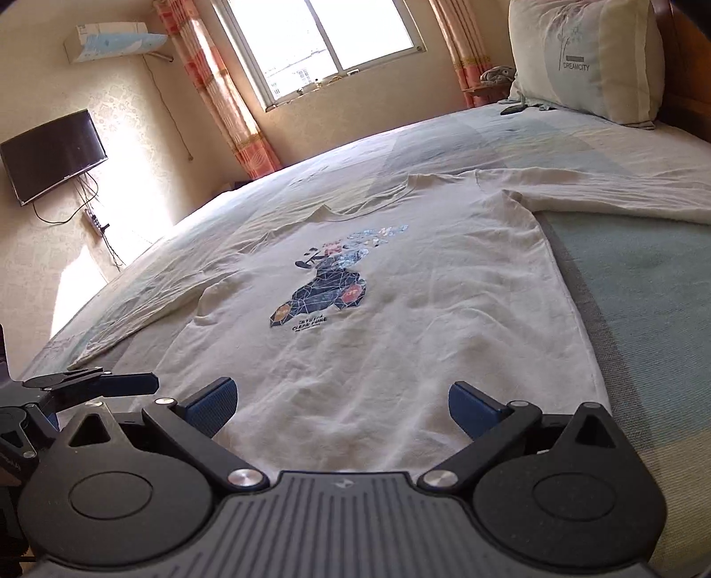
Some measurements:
Euclidean distance the surface at 402,317 to the surface at 156,241 ... 153.2 cm
distance from the surface at 270,163 to the surface at 549,307 ... 270.4 cm
the surface at 286,443 to the surface at 249,134 straight line ... 276.2 cm
the surface at 329,423 range from camera ... 19.4 cm
